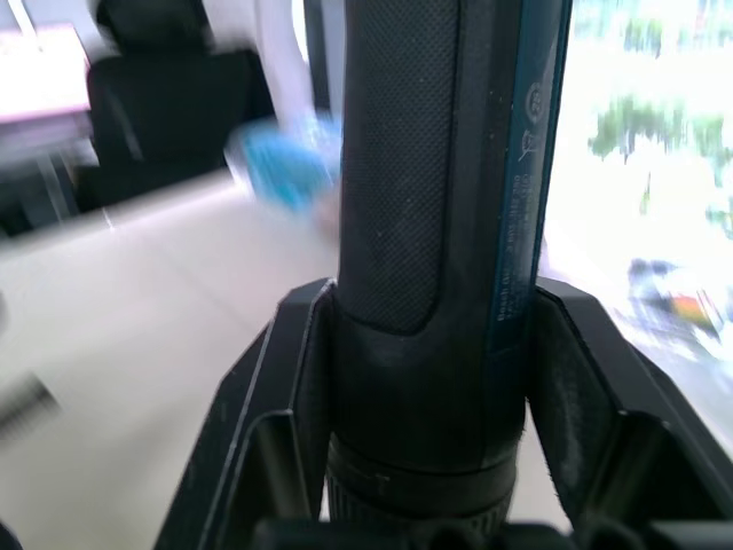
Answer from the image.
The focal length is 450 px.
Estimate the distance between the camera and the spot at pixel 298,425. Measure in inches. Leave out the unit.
2.4
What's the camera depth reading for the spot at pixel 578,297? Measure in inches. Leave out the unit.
3.0
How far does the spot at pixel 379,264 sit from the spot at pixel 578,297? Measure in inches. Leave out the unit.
1.4
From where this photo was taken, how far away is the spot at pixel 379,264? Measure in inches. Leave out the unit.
2.9
